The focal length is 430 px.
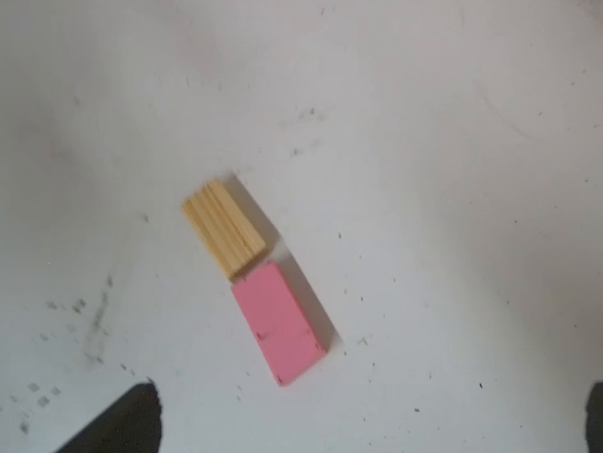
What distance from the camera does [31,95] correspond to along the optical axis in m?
0.369

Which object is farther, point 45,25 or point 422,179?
point 45,25

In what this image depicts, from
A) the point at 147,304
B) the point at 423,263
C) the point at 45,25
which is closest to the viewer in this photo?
the point at 423,263

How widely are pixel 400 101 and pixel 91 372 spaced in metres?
0.252

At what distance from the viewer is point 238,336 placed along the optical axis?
273 millimetres

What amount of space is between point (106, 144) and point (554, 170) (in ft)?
1.047

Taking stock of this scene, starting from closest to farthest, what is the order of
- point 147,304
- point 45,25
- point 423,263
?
1. point 423,263
2. point 147,304
3. point 45,25

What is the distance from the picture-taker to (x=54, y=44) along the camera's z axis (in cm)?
38.5

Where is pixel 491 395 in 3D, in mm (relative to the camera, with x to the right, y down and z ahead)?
(105, 84, 232)

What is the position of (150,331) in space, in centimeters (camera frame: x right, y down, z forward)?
(-8.7, 5.6, 28.5)

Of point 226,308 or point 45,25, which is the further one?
point 45,25

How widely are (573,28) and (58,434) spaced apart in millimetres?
421

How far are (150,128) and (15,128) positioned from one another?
10.8cm

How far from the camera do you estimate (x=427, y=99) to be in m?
0.298

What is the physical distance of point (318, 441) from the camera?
0.246 metres

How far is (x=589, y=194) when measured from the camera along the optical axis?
0.253 metres

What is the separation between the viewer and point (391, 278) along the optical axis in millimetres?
264

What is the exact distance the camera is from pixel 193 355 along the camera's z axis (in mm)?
275

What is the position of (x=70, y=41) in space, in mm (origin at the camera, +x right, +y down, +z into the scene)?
(-192, -148, 383)

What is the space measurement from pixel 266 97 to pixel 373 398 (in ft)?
0.677

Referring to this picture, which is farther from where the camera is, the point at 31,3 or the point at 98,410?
the point at 31,3

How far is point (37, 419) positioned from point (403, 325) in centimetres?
21.1

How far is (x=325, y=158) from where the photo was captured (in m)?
0.299
